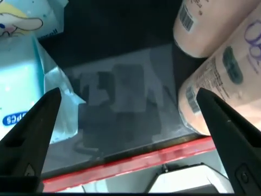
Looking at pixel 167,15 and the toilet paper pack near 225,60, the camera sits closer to the toilet paper pack near 225,60.
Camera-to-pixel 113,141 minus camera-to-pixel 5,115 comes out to 3.8 in.
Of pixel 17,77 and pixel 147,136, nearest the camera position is pixel 17,77.
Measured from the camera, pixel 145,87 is 9.9 in away.
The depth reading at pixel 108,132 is 9.1 in.
